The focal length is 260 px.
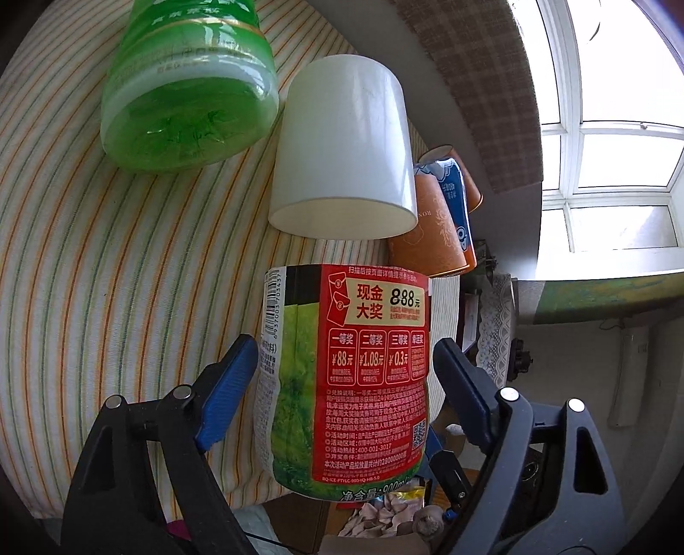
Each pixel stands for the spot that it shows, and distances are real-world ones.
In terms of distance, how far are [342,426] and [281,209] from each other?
87 mm

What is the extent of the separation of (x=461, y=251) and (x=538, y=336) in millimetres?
2340

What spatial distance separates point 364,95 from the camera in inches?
4.02

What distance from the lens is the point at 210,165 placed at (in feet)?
0.355

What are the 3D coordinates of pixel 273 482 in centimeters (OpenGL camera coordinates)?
(-4.4, -13.5, -12.3)

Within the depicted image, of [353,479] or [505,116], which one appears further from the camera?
[505,116]

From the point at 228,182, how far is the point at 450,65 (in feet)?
1.049

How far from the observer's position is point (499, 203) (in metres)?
0.531

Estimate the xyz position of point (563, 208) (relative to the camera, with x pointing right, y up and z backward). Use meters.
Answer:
(1.628, 0.459, -1.397)

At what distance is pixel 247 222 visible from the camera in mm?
126

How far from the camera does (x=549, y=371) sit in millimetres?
1655

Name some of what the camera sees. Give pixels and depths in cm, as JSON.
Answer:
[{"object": "white cup", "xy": [342, 145], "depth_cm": 9.7}, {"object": "grapefruit-tea cup", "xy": [351, 384], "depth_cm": 8.3}, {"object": "green cup", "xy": [188, 90], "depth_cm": 4.7}]

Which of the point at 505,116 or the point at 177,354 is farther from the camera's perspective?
the point at 505,116

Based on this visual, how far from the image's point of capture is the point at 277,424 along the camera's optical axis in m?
0.086

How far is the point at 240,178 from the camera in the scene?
12.2 cm

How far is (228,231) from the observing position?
0.118 meters

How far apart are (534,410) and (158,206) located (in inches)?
6.36
